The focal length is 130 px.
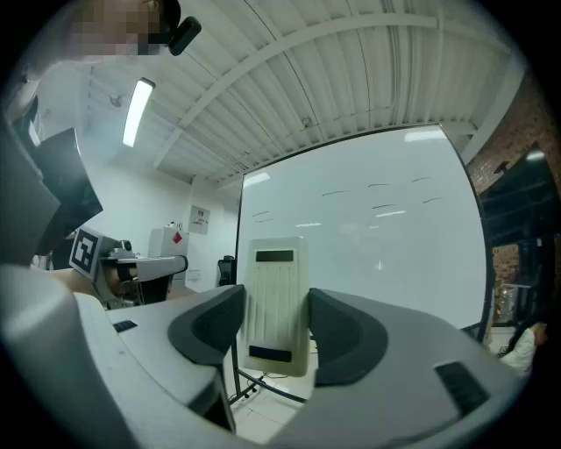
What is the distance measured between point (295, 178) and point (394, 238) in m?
0.438

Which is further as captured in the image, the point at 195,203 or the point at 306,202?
the point at 195,203

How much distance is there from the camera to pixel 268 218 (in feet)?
1.939

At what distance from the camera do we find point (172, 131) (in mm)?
1306

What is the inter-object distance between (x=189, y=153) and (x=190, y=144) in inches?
9.62

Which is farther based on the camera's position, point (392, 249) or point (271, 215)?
point (271, 215)

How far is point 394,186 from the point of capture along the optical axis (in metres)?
0.361

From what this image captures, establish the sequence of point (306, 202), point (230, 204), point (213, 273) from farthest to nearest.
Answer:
point (230, 204)
point (213, 273)
point (306, 202)

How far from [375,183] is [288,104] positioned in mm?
1776

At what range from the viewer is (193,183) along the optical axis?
2369mm

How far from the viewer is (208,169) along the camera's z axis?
95.48 inches

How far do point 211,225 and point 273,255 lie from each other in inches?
115.93

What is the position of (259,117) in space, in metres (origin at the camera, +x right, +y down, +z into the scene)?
(-0.311, -1.496, 1.593)

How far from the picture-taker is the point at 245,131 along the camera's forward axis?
1.783m

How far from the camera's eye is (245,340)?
0.259ft

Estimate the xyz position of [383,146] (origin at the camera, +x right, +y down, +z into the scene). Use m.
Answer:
(0.397, -0.292, 0.394)

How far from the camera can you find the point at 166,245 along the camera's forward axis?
4.896 ft

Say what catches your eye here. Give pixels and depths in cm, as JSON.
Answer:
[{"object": "pale eraser", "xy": [275, 288], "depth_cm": 9.4}]
